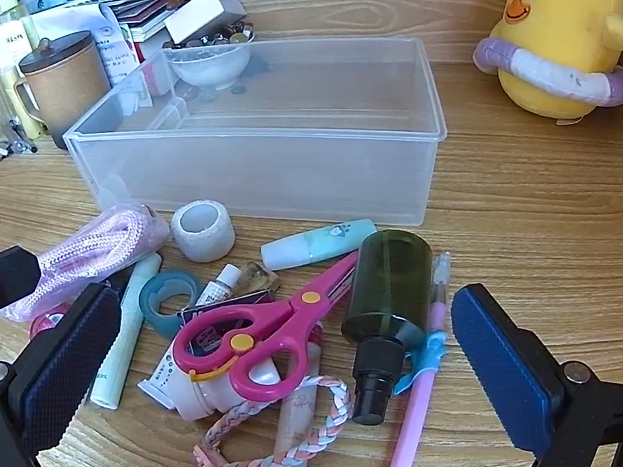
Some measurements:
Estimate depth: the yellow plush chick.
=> 246 millimeters
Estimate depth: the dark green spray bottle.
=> 171 millimeters
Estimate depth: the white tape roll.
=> 239 millimeters
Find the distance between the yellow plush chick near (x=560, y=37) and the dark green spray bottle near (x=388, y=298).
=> 255 millimeters
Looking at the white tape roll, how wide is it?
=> 39 millimeters
